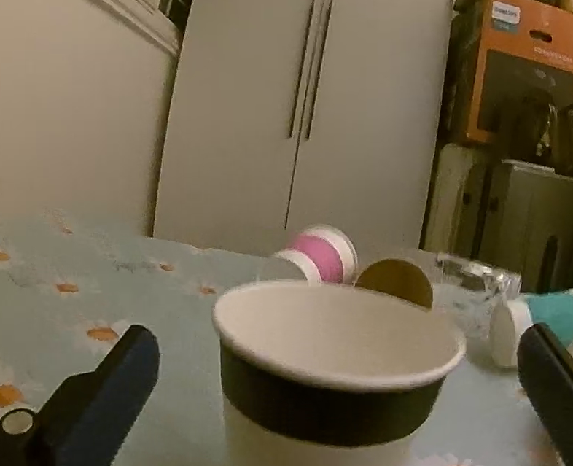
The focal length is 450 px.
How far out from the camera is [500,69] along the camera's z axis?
123.0 cm

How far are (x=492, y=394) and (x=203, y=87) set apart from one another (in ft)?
5.037

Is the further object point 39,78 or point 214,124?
point 214,124

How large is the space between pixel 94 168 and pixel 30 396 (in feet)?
3.630

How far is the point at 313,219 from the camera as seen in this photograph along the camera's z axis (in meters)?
1.623

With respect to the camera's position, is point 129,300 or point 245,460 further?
point 129,300

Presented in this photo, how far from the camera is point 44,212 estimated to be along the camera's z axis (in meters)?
0.972

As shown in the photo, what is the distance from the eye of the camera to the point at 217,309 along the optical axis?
0.129m

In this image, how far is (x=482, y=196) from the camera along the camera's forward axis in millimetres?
1200

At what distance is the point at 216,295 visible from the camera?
0.415 m

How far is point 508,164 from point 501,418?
101.1 centimetres

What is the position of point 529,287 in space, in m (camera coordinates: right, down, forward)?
(0.658, 0.158, 1.090)

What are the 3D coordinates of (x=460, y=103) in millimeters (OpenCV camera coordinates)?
(580, -435, 1382)

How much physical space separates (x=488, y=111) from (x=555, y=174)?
0.322m

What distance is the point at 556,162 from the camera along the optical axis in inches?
42.57

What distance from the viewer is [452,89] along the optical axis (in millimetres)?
1497

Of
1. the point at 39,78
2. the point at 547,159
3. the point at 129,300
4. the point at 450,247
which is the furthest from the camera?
the point at 450,247

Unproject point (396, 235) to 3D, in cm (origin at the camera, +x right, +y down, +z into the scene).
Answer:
(40.4, 1.0, 161.3)

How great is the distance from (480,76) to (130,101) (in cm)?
111.2

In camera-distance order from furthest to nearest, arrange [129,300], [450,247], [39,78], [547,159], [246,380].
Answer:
[450,247]
[547,159]
[39,78]
[129,300]
[246,380]

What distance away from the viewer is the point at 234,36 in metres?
1.550

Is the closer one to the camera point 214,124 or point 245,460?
point 245,460

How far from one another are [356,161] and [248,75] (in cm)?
50.5
